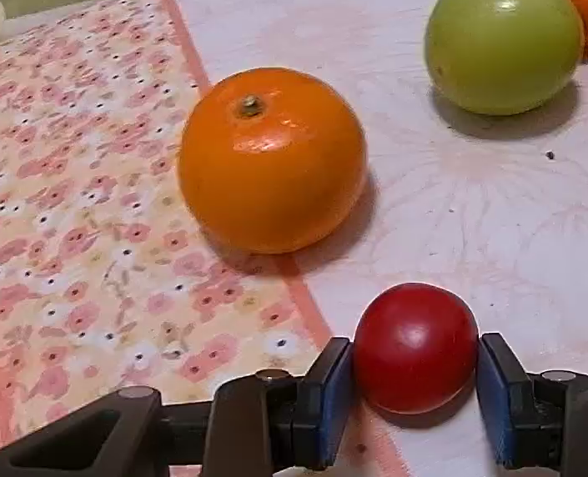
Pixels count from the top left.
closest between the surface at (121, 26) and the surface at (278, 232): the surface at (278, 232)
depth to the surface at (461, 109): 21.8 cm
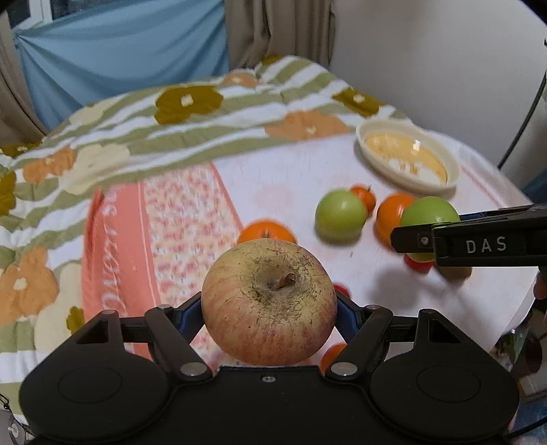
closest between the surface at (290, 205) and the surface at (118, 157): the surface at (290, 205)
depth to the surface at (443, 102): 80.2 cm
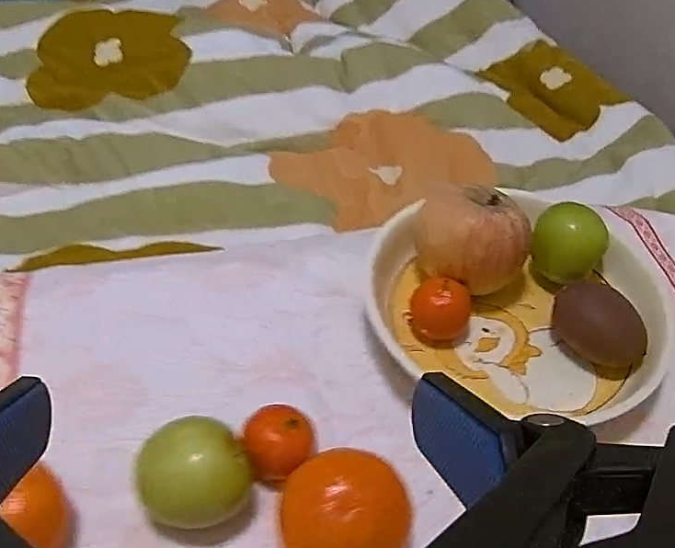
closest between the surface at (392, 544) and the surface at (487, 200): the surface at (392, 544)
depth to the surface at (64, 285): 42.8 cm
